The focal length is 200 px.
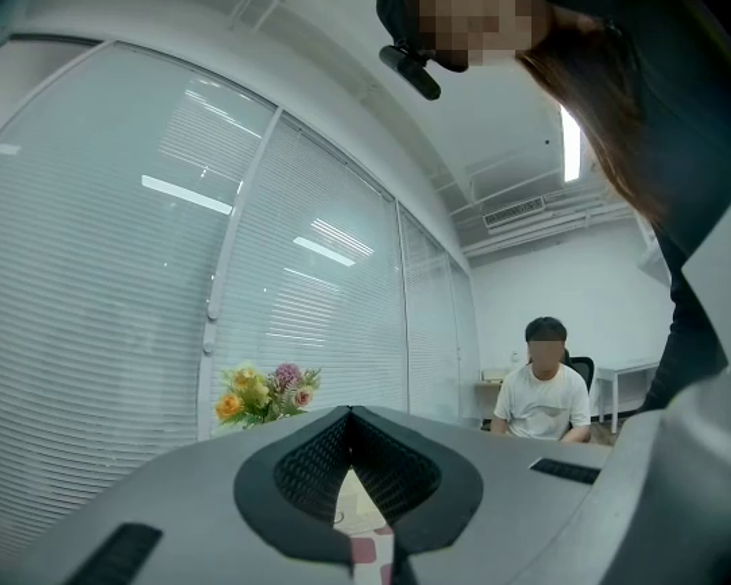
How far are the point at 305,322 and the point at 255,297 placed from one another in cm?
21.4

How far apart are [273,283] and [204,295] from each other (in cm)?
23.9

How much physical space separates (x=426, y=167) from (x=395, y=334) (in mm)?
2527

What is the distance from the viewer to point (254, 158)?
715 millimetres

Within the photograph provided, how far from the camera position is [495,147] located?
2.203 meters

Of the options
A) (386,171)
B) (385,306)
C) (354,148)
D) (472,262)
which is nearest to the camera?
(385,306)

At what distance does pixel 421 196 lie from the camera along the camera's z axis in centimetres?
222.4

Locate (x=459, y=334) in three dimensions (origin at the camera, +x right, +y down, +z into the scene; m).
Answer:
(1.066, 0.466, 2.183)

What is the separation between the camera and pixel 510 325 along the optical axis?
2.809 meters

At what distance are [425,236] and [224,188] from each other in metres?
1.834

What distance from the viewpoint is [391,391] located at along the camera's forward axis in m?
1.057

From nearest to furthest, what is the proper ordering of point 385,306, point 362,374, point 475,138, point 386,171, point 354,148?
1. point 362,374
2. point 385,306
3. point 354,148
4. point 386,171
5. point 475,138

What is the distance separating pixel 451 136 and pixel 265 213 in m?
2.601

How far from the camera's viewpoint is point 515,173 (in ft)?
8.219

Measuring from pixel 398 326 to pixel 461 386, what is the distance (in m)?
1.380

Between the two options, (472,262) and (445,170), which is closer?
(445,170)

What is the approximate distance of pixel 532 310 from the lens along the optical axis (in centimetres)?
267.4

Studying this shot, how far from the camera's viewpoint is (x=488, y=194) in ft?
9.662

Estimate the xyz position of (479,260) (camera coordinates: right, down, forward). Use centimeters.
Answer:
(202.3, -58.3, 341.3)

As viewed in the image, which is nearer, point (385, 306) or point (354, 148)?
point (385, 306)

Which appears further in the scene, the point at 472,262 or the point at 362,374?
the point at 472,262

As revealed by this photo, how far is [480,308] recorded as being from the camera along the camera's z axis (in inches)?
124.39

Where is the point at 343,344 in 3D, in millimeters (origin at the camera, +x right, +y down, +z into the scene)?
(-96, 228, 868)
